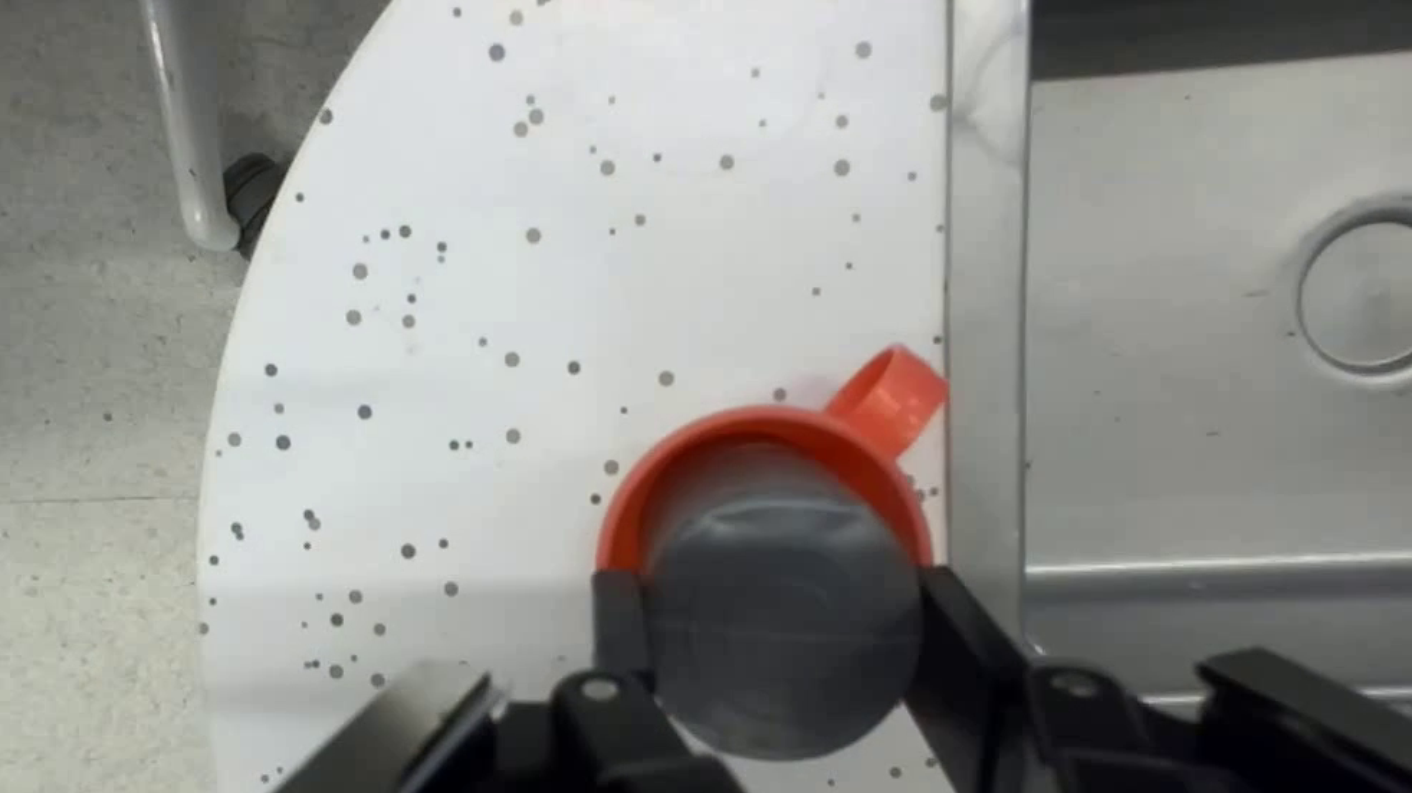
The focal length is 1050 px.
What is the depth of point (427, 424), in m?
0.221
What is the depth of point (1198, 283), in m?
0.266
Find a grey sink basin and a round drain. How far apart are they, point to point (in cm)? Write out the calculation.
Grey sink basin: pixel (1237, 318), depth ≈ 26.7 cm
Round drain: pixel (1378, 275), depth ≈ 26.4 cm
Offset in the image plane ≈ 3.5 cm
Depth offset = 26.7 - 26.4 = 0.3 cm
Distance = √(offset in the image plane² + depth offset²) = √(3.5² + 0.3²) = 3.5 cm
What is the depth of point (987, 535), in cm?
21.2
